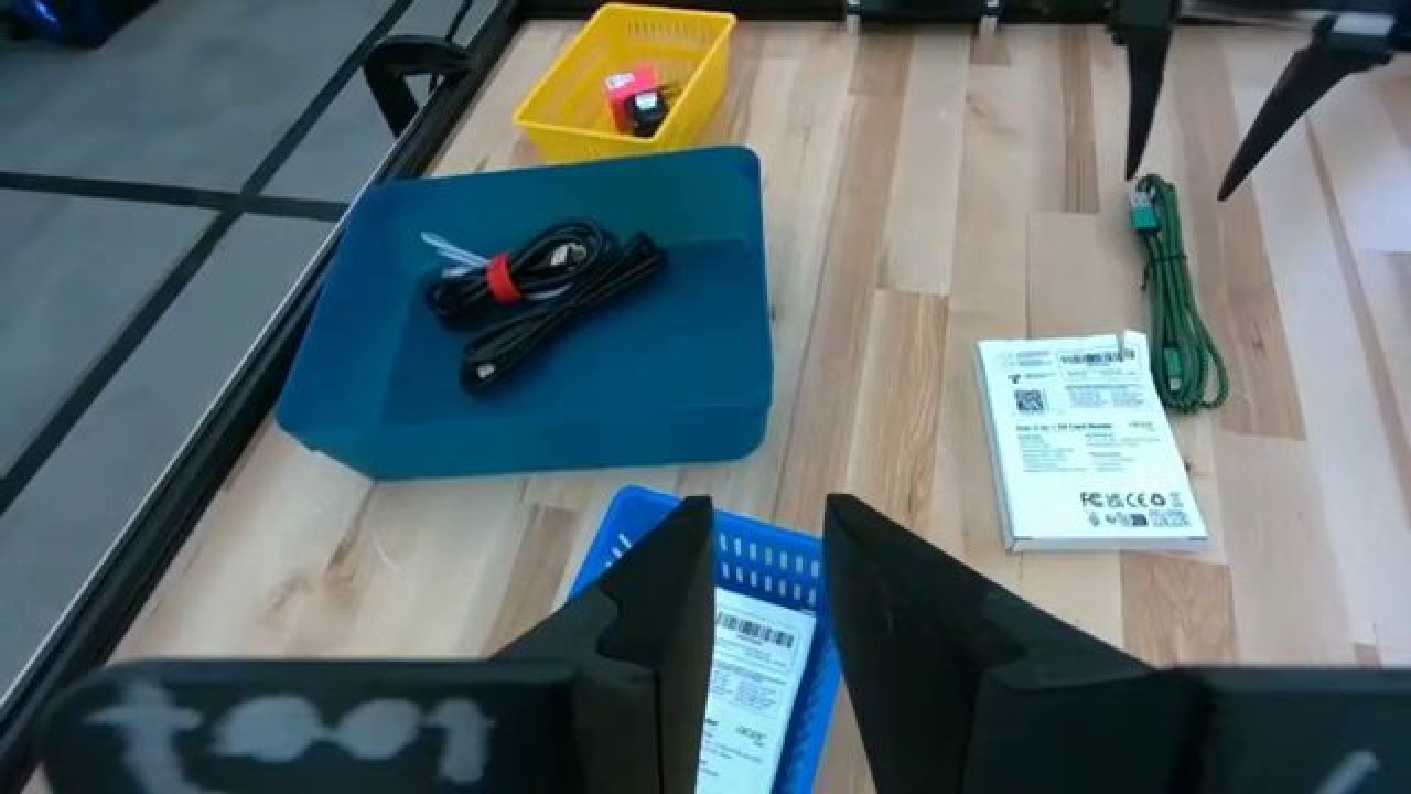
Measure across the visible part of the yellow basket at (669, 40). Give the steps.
True size: about 13.2 cm
Edges: (542, 78), (720, 96)
Size in the image = sqrt((720 - 542)^2 + (96 - 78)^2) = 179 px
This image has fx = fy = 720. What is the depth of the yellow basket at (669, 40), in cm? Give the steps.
Depth = focal length * true size / size in the image = 720 * 13.2 / 179 = 53.1 cm
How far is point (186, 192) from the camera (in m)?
2.104
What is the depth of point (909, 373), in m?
0.408
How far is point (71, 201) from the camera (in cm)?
215.2
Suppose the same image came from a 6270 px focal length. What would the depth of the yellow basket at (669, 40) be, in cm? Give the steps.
Depth = focal length * true size / size in the image = 6270 * 13.2 / 179 = 462.4 cm
